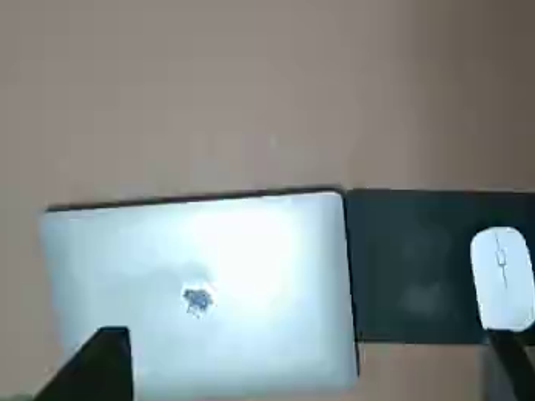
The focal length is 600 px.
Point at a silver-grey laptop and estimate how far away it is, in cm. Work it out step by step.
Pixel: (228, 289)
Edges: (56, 309), (348, 289)
Size in the image = √((348 - 56)² + (309 - 289)²) = 293 px
Real size ≈ 29.9 cm
Distance = focal length · real size / size in the image = 600 · 29.9 / 293 = 61.2 cm
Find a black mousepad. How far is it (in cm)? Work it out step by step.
Pixel: (407, 235)
Edges: (450, 192), (450, 343)
Size in the image = 343 - 192 = 151 px
Real size ≈ 16.0 cm
Distance = focal length · real size / size in the image = 600 · 16.0 / 151 = 63.6 cm
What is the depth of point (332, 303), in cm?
60.4
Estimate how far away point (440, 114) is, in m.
0.58
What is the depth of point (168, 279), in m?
0.60
